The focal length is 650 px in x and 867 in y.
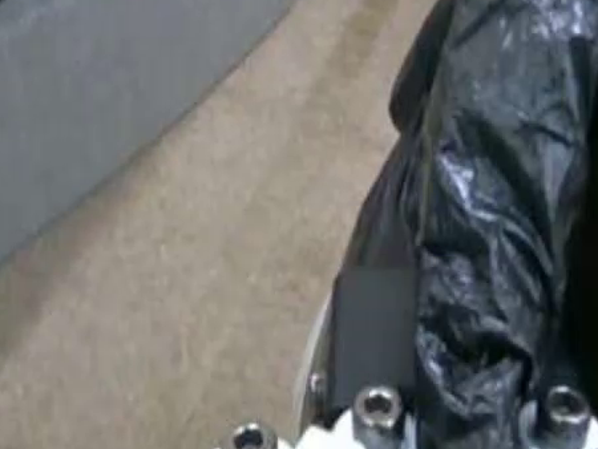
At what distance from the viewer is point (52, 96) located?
1.854 ft

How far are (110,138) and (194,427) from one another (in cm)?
24.0

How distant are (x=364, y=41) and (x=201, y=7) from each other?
0.29m

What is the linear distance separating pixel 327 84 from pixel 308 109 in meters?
0.05

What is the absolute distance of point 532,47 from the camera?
0.11 metres

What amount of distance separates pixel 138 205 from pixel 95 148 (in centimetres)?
5.9

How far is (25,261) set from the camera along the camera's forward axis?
1.978 feet

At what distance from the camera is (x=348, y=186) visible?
74.0 cm

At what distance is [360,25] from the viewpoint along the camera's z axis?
3.063ft

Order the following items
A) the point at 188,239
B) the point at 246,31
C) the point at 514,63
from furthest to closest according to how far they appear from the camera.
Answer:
the point at 246,31 → the point at 188,239 → the point at 514,63

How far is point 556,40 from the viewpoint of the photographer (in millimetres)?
112

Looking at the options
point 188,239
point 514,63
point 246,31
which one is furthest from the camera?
point 246,31

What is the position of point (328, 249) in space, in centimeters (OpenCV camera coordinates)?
(3.4, 1.9, 67.7)

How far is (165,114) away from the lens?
28.32 inches

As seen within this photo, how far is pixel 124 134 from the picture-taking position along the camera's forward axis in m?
0.67

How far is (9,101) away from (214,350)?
221 millimetres

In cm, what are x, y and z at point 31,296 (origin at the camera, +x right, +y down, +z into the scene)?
(-22.7, 4.7, 58.3)

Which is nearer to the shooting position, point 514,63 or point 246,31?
point 514,63

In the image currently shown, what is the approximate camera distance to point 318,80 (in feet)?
2.76

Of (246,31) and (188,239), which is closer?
(188,239)

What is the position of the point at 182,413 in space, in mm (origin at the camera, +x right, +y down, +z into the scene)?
(-93, 118, 545)

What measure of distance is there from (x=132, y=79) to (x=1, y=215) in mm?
154
